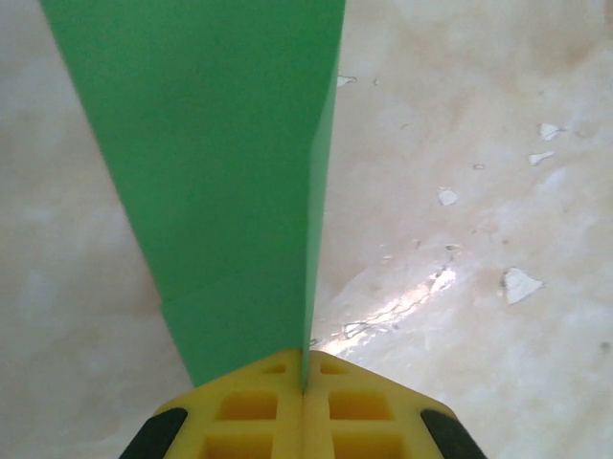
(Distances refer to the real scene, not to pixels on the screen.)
Prompt: I want to know how far point <366, 208> is from point <269, 58>.
Response: approx. 56 millimetres

Prompt: 300 millimetres — is point <366, 208> closer than that to the camera? (yes/no)
Response: yes

Prompt: How far does the camera sit from point <140, 39>?
Response: approx. 108 millimetres

Prompt: what is distance between point <21, 129> and point <240, 136>
Response: approx. 61 millimetres

